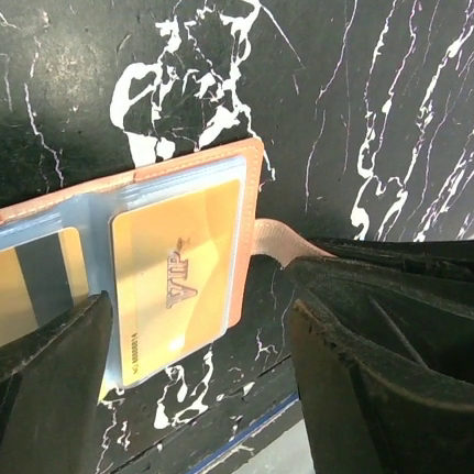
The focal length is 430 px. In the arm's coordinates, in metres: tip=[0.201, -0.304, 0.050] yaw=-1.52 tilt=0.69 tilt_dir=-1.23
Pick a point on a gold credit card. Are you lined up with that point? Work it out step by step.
Gold credit card: at (173, 243)
Going straight down, the gripper lands at: (164, 272)
Error right in the image: about 0.006 m
Error up in the image: about 0.011 m
Image right, in the arm's axes = (cos(yaw), sin(yaw)) = (cos(-1.52), sin(-1.52)) = (0.051, -0.999)
Image up, in the arm's axes = (-sin(yaw), cos(yaw)) = (0.999, 0.051)
Move = error right * image right + error up * image up = 0.006 * (0.051, -0.999) + 0.011 * (0.999, 0.051) = (0.011, -0.005) m
Target = tip + move = (0.201, -0.304) + (0.011, -0.005) = (0.212, -0.309) m
Distance to move = sqrt(0.011^2 + (-0.005)^2) = 0.012 m
Lined up (within 0.02 m)? 0.012 < 0.02, so yes
